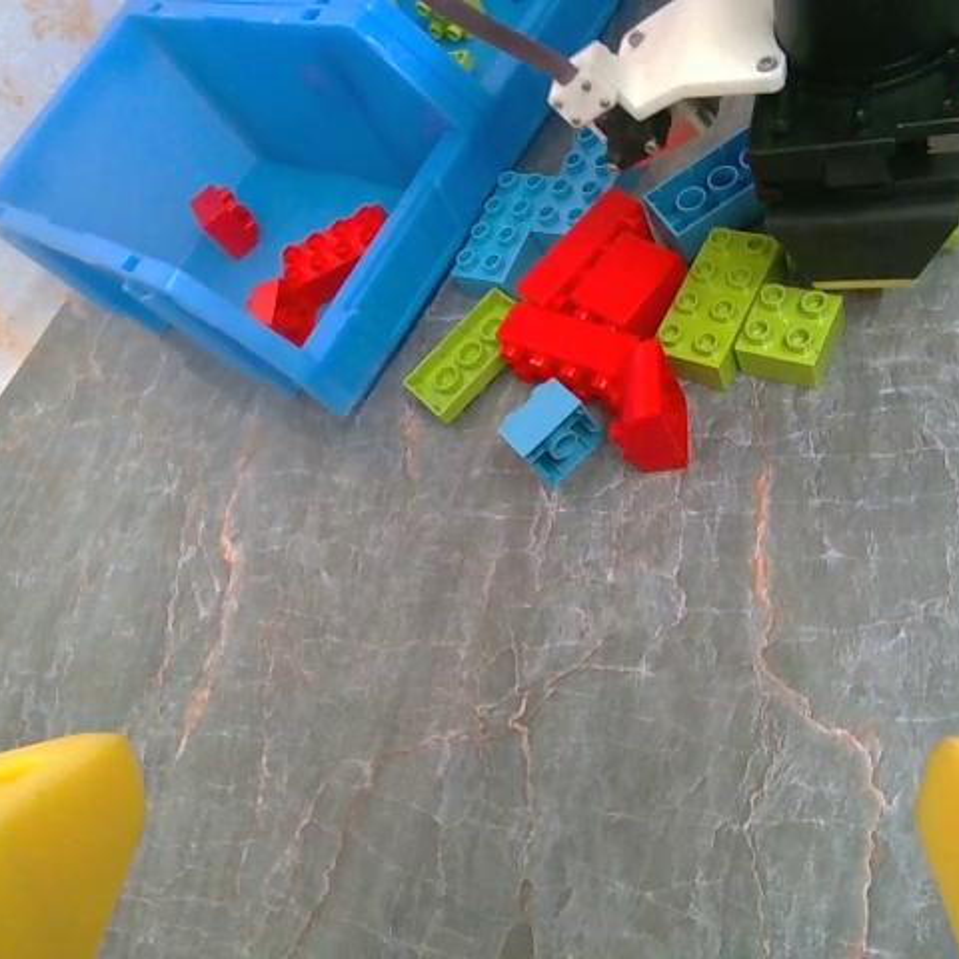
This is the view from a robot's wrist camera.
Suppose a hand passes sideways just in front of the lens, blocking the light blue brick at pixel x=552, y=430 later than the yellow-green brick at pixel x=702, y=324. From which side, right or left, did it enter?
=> right
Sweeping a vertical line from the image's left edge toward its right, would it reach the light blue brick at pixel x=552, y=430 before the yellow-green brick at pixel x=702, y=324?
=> yes
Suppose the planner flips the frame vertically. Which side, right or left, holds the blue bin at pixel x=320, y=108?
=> left
